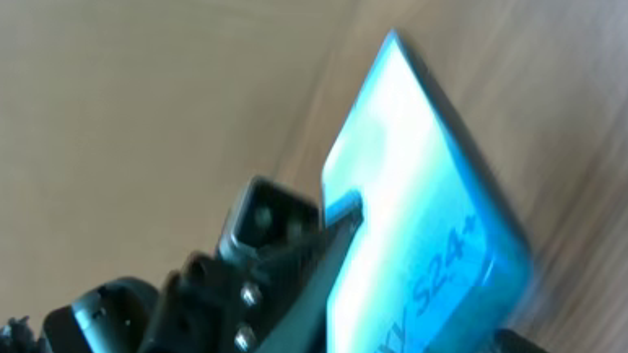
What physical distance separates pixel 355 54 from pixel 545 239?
238mm

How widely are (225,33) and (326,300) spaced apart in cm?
35.7

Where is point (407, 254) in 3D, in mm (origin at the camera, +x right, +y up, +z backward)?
(21, -18, -126)

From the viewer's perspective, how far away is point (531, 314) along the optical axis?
1.237 feet

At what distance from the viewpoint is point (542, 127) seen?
1.190 feet

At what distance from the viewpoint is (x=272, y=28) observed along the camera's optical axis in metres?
0.494

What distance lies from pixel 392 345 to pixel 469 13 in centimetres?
34.2

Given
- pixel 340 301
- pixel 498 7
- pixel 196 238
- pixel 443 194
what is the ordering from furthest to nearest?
pixel 196 238, pixel 498 7, pixel 340 301, pixel 443 194

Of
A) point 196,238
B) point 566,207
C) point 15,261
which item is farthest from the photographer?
point 196,238

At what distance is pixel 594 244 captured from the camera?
0.340 metres

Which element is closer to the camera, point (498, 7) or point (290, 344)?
point (290, 344)

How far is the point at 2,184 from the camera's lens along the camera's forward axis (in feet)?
1.492

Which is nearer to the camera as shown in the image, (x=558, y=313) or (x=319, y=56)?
(x=558, y=313)

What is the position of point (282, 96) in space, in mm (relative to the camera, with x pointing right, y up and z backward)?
(-34, 84, -552)

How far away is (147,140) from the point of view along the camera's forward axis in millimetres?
502

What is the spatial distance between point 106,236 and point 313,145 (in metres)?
0.243

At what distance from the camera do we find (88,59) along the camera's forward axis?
1.387 feet

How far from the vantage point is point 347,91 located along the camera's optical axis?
0.516 metres

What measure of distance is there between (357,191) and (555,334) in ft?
0.838

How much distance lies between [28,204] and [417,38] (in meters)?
0.386

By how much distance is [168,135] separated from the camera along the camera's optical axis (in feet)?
1.681

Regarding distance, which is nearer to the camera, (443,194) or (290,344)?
(443,194)

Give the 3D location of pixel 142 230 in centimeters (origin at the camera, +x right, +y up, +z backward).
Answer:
(-19.1, -5.9, -57.3)
